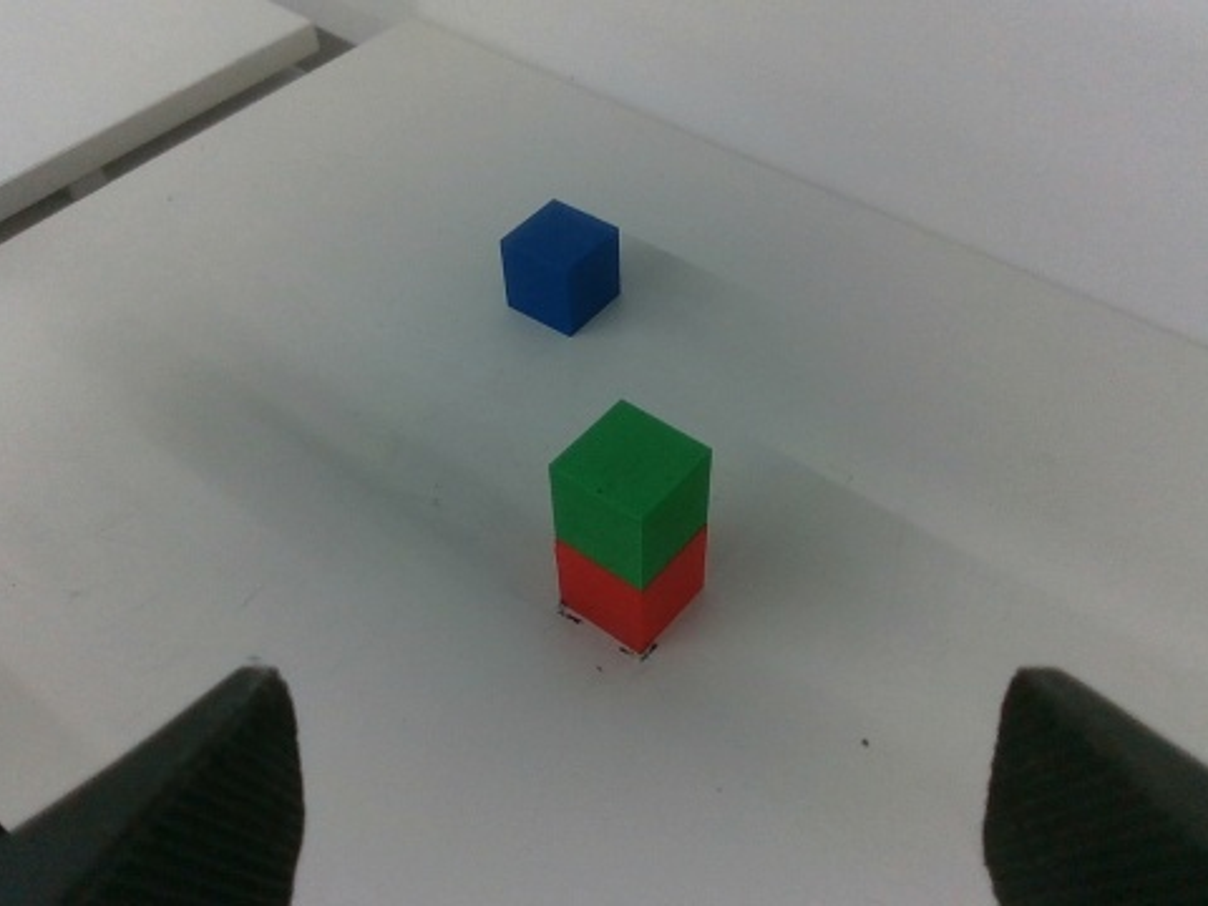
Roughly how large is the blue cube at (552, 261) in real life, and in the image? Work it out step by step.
True span ≈ 7.6 cm
Endpoints: (503, 237), (616, 293)
Span in the image = √((616 - 503)² + (293 - 237)²) = 126 px
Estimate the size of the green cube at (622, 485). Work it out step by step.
True span ≈ 6.9 cm
Endpoints: (566, 449), (695, 533)
Span in the image = √((695 - 566)² + (533 - 449)²) = 154 px
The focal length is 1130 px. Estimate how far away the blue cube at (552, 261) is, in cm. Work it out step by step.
Depth = focal length × true span / span in the image = 1130 × 7.6 / 126 = 68.2 cm
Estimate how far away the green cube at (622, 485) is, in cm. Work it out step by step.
Depth = focal length × true span / span in the image = 1130 × 6.9 / 154 = 50.6 cm
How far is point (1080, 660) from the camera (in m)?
0.52
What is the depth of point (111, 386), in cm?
65.1
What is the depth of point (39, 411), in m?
0.64
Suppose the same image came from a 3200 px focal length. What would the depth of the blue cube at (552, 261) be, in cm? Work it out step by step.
Depth = focal length × true span / span in the image = 3200 × 7.6 / 126 = 193.0 cm
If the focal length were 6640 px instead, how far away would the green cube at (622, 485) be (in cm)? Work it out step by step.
Depth = focal length × true span / span in the image = 6640 × 6.9 / 154 = 297.5 cm
